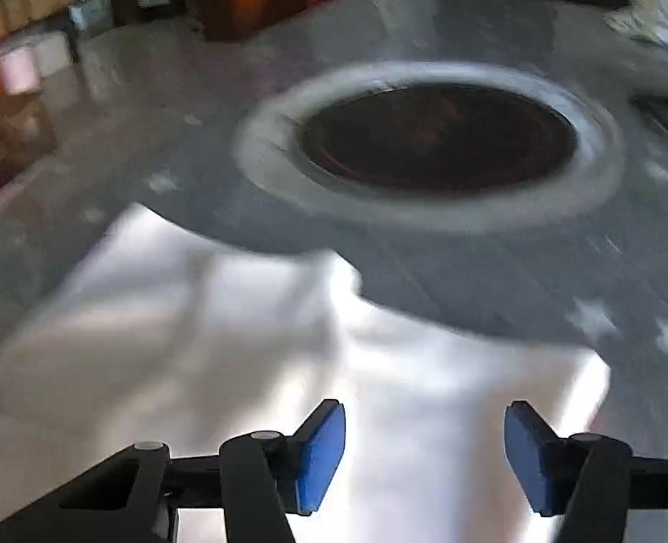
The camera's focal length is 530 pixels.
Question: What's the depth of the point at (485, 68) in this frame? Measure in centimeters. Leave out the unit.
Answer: 52.2

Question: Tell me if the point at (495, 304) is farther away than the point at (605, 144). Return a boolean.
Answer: False

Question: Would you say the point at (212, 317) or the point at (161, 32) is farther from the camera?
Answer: point at (161, 32)

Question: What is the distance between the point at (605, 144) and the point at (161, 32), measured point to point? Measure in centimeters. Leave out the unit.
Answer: 418.5

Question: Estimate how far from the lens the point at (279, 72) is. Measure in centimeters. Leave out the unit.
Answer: 55.9

